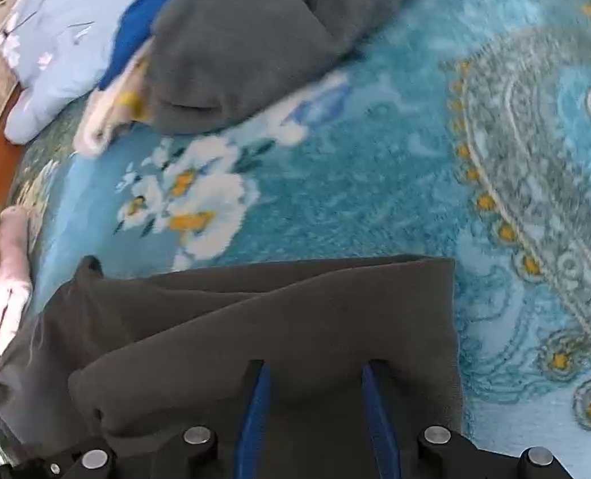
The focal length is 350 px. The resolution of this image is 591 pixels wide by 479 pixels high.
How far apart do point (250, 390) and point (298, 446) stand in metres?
0.046

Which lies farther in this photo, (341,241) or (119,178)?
(119,178)

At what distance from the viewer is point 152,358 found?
14.3 centimetres

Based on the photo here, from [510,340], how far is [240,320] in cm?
10.2

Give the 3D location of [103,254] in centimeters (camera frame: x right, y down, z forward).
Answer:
(-17.1, 1.0, 27.7)

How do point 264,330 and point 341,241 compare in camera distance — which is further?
point 341,241

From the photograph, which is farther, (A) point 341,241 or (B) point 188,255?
(B) point 188,255

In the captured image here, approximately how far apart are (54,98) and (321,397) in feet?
2.269

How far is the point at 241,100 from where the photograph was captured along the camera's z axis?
214 millimetres

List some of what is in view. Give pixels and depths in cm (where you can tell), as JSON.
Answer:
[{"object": "grey garment", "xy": [283, 20], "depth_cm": 18.2}, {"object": "pale blue pillow", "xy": [68, 9]}, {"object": "blanket", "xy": [561, 161], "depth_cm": 11.1}, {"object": "sweatshirt", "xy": [279, 309], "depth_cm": 12.5}]

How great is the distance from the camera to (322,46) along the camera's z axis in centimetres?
18.3

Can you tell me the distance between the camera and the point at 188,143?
254 mm

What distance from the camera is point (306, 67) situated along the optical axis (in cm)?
19.3

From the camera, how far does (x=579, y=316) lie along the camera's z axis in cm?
9.2

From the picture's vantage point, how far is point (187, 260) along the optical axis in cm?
21.0

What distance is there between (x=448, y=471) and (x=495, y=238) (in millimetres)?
91

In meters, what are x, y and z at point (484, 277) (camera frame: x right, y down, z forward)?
(0.071, 0.013, 0.116)

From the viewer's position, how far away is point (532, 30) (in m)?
0.131
